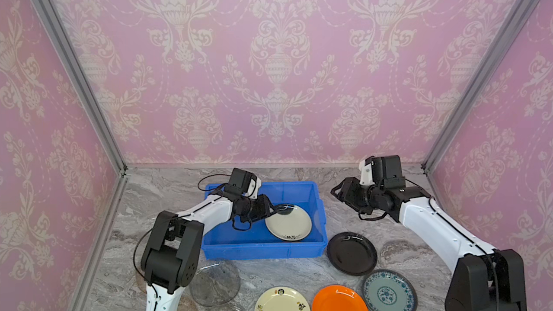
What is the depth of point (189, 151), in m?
1.218
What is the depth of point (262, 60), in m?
0.950
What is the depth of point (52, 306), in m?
0.874
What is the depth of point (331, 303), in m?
0.876
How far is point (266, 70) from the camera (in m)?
0.972
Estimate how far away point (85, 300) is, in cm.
93.3
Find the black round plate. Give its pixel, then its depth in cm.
(352, 254), 96.4 cm
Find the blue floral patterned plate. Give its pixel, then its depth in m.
(389, 294), 0.910 m
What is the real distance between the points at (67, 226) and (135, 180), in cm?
31.7
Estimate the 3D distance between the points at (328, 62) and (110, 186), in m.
0.893
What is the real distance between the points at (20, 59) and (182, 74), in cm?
40.0
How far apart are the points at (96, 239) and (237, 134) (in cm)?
60.6
